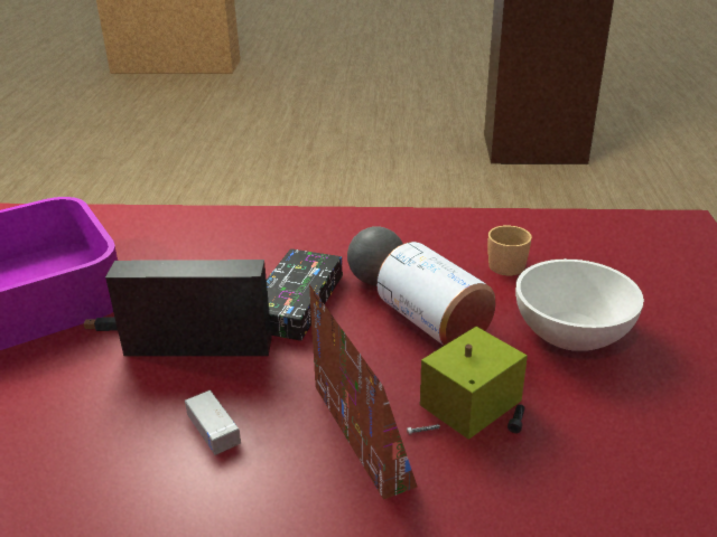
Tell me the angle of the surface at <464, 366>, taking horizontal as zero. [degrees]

0

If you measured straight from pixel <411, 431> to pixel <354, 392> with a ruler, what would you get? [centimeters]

8.5

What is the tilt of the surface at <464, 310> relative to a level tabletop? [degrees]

90

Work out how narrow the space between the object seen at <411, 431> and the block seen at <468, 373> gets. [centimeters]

0.9

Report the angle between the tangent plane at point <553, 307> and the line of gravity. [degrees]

49

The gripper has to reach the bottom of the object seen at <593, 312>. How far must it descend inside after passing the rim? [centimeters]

4.8

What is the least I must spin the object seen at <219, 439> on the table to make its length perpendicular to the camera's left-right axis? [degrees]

33

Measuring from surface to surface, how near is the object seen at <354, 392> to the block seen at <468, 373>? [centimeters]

4.7

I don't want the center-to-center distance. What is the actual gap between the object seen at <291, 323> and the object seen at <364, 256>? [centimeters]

0.8

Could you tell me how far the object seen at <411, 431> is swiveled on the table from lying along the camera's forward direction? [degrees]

79

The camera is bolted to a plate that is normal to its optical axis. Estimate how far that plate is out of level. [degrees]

58

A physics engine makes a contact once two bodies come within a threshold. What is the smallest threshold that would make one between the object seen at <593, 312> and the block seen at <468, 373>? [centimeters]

6.1

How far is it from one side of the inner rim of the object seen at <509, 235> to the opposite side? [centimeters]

4.5

